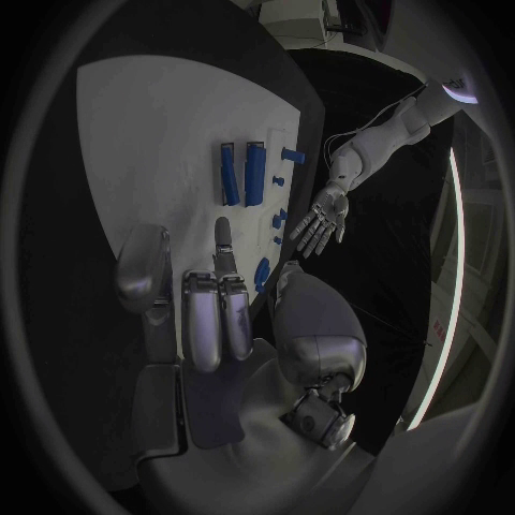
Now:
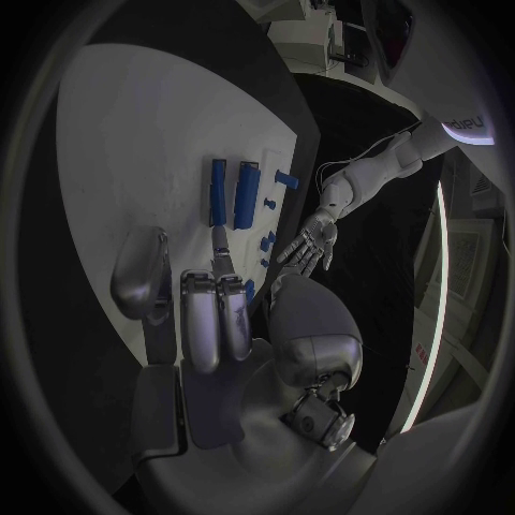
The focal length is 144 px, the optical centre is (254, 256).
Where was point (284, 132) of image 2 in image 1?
[287, 110]
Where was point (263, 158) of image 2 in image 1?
[268, 137]
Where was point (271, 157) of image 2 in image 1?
[276, 135]
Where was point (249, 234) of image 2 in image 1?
[261, 212]
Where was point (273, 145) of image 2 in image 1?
[276, 124]
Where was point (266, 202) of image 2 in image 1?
[275, 179]
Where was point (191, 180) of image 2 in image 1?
[203, 165]
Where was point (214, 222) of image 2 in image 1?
[227, 201]
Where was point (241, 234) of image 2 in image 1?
[253, 211]
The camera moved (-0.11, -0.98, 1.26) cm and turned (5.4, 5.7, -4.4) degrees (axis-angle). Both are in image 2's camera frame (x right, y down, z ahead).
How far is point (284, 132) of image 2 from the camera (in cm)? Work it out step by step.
In image 1: (287, 110)
Lens distortion: too large to triangulate
Estimated depth ≈ 23.9 cm
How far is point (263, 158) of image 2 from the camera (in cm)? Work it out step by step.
In image 1: (268, 137)
Lens distortion: too large to triangulate
Estimated depth ≈ 20.5 cm
